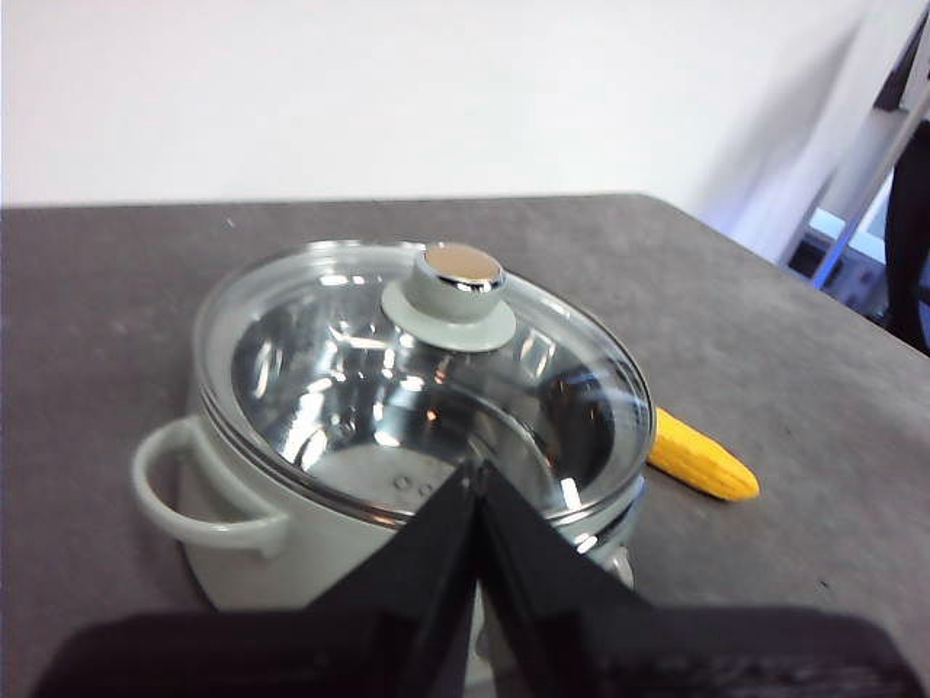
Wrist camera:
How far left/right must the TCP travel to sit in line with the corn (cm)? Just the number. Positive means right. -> 17.1
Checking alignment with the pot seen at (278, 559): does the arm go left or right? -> left
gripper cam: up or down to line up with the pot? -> down
